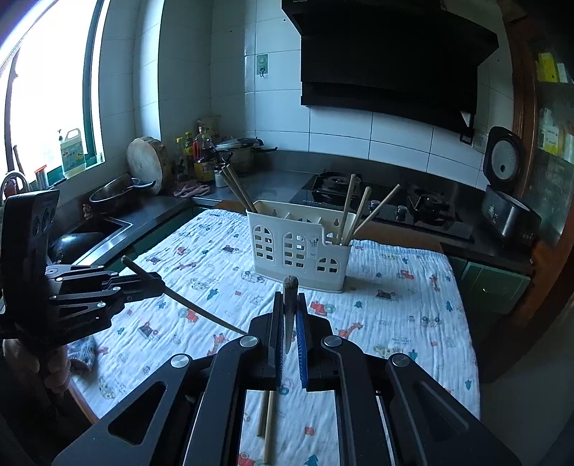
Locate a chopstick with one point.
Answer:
[290,287]

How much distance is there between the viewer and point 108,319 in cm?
11.7

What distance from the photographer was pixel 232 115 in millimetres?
1174

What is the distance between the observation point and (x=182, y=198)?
34.80 inches

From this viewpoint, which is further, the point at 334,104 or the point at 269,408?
the point at 334,104

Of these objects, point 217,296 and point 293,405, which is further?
point 217,296

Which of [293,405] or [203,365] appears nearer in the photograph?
[203,365]

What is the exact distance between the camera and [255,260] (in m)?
0.45

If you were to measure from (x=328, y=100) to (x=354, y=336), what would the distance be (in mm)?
1045

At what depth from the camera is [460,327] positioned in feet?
1.03

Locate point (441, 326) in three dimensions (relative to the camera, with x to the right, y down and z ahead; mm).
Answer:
(300, 158, 327)

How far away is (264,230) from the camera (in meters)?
0.40

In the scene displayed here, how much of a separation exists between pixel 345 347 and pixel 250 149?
1195mm

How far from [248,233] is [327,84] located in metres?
0.86

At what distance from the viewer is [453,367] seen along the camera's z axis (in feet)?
0.80

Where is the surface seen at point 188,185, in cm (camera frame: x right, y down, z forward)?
(-44.8, -27.1, 92.4)

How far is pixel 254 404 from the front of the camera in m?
0.23

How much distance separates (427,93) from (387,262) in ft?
2.83
